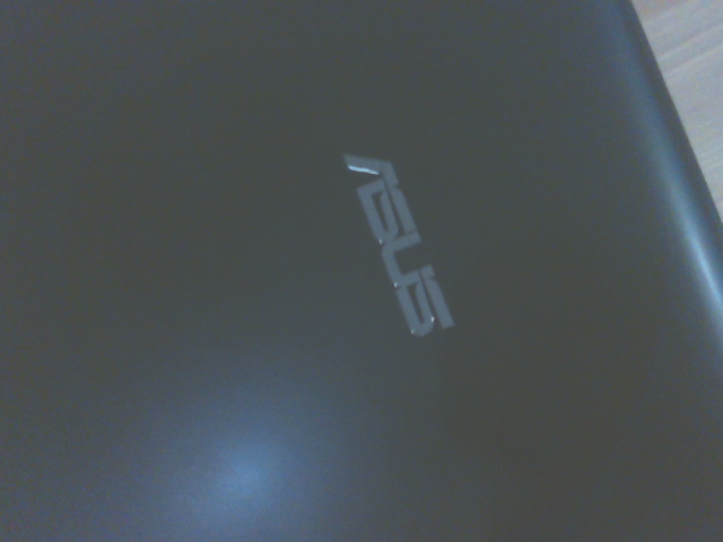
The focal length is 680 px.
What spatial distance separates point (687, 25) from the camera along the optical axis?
23.0cm
